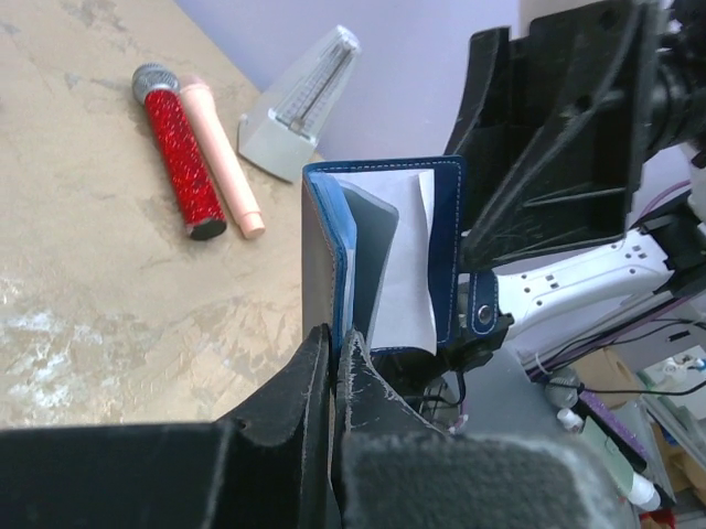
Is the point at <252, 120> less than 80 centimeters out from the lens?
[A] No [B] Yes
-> [B]
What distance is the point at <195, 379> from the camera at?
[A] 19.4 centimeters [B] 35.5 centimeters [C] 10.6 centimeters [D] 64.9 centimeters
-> [B]
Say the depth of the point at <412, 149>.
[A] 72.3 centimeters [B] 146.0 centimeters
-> [A]
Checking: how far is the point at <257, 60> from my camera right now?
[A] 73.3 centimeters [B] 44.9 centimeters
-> [A]
